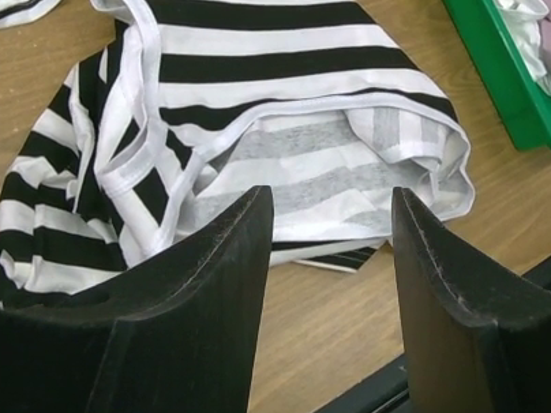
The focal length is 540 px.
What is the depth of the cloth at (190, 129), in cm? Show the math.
True size ≈ 30.0 cm
Edge pixels: (21, 149), (447, 100)
Apparent size = √((447 - 21)² + (149 - 100)²) = 429 px
Distance = focal length · true size / apparent size = 540 · 30.0 / 429 = 37.8 cm
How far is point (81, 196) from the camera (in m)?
0.32
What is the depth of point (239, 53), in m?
0.38
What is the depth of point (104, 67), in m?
0.34
